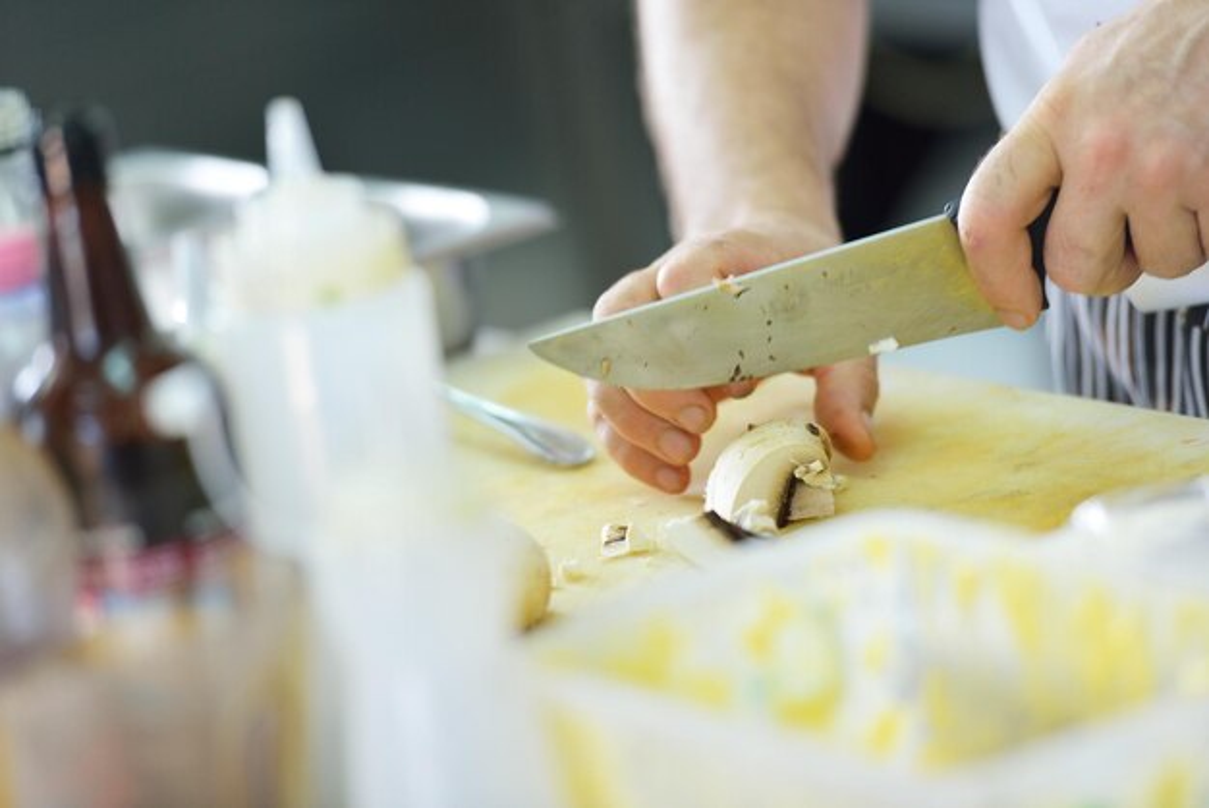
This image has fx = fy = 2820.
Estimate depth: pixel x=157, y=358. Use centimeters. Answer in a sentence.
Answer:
The depth of pixel x=157, y=358 is 84.1 cm.
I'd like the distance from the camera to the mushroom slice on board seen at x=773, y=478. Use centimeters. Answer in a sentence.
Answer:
Seen from the camera, the mushroom slice on board seen at x=773, y=478 lies at a depth of 114.2 cm.
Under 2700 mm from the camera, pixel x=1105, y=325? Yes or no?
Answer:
Yes
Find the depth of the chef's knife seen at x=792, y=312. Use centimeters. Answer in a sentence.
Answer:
The chef's knife seen at x=792, y=312 lies at roughly 116.5 cm from the camera.
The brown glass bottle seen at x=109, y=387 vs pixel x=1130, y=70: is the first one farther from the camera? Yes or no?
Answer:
No
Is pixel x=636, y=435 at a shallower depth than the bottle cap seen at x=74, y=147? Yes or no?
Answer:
No
